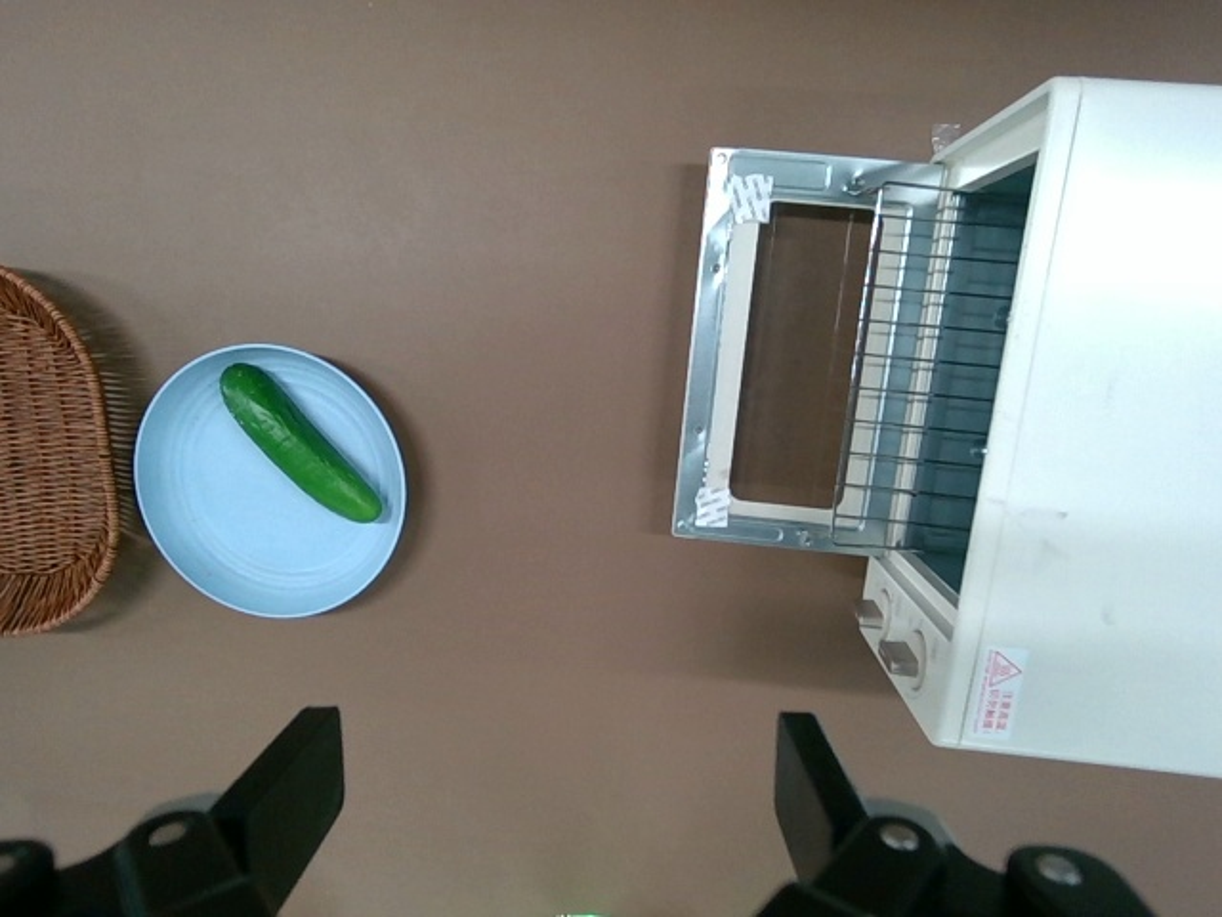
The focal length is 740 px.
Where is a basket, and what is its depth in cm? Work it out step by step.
Location: (50, 480)
Edges: (66, 318), (66, 619)
Span in the image = 619 - 318 = 301 px
Physical span ~ 24.9 cm
Distance = focal length * physical span / span in the image = 740 * 24.9 / 301 = 61.2 cm
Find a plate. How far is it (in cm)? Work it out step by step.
Location: (210, 526)
Edges: (271, 344), (271, 618)
Span in the image = 618 - 344 = 274 px
Physical span ~ 22.8 cm
Distance = focal length * physical span / span in the image = 740 * 22.8 / 274 = 61.6 cm
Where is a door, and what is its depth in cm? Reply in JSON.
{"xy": [774, 373], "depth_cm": 58.7}
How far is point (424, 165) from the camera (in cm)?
56.8
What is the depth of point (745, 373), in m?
0.59
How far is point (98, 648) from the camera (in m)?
0.65
